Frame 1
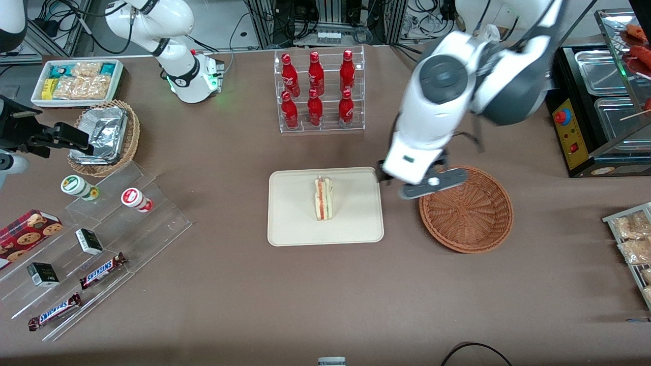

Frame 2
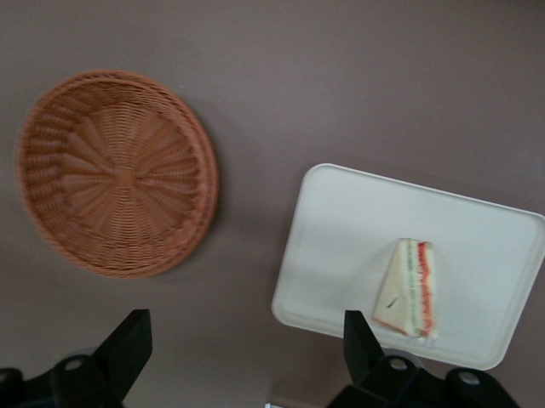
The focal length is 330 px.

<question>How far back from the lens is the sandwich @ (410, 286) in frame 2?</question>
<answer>The camera is 18 inches from the sandwich @ (410, 286) in frame 2.</answer>
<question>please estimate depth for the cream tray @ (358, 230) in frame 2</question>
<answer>Maybe 20 inches.</answer>
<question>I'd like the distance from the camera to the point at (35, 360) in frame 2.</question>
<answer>Estimated at 23 inches.</answer>
